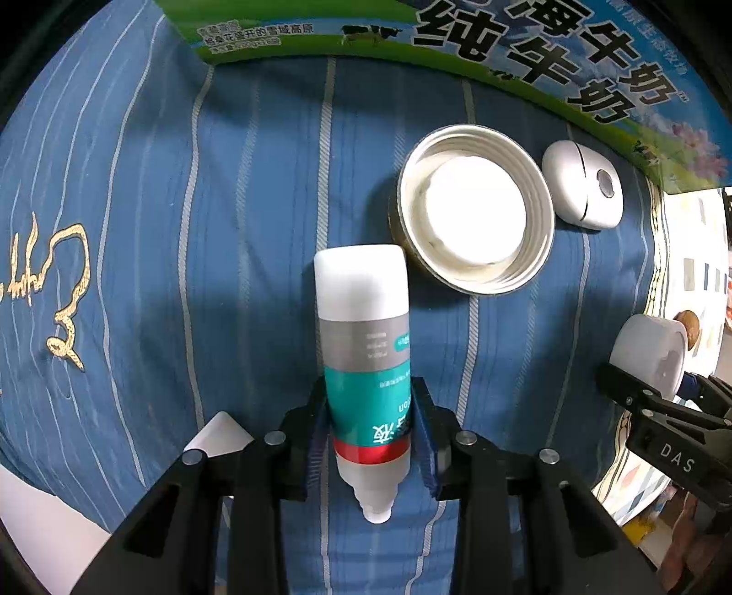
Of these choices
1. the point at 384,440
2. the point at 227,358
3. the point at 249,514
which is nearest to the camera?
the point at 249,514

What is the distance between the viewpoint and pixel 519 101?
0.337ft

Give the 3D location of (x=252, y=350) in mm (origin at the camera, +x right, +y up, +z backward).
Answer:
(-51, -18, -117)

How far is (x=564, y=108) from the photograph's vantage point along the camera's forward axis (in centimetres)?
9.7

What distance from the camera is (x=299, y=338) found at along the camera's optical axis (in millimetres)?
117

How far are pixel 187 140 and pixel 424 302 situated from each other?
139mm

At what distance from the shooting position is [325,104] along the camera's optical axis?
0.101 metres

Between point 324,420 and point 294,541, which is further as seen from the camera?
point 294,541

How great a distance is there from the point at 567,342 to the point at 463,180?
10.3 centimetres

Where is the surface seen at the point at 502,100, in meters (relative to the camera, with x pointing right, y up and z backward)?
(0.069, 0.107, -0.102)

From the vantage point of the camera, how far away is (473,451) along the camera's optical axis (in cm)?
6.6

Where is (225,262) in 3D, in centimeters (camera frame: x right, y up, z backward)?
(-6.1, 2.1, -11.0)

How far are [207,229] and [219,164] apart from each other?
1.21 inches

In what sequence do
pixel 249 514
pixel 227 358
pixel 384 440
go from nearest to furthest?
pixel 249 514 → pixel 384 440 → pixel 227 358

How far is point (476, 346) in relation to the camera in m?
0.121

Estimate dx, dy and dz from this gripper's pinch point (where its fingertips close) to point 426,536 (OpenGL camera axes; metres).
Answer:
(0.040, -0.115, -0.009)

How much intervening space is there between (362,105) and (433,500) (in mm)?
209

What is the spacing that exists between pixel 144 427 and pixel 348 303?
15.1cm

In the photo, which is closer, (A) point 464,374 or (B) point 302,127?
(B) point 302,127

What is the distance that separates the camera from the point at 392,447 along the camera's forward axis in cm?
9.5

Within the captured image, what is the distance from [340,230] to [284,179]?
33 mm

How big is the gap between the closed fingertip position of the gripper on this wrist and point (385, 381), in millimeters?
41

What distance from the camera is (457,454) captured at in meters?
0.069

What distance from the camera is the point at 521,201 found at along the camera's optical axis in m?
0.095

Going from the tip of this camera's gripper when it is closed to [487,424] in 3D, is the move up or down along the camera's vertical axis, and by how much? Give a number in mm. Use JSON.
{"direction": "down", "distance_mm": 25}

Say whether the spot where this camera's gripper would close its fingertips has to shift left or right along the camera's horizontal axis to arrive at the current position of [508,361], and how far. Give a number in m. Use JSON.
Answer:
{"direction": "right", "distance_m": 0.069}

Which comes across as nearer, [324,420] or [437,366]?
[324,420]
